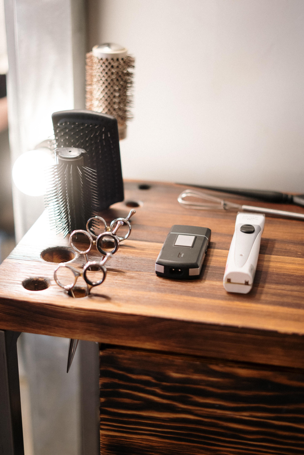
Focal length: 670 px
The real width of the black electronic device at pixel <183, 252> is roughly 5.9 cm.
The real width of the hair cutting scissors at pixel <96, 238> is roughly 7.4 cm.
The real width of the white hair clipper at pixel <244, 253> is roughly 3.8 cm.
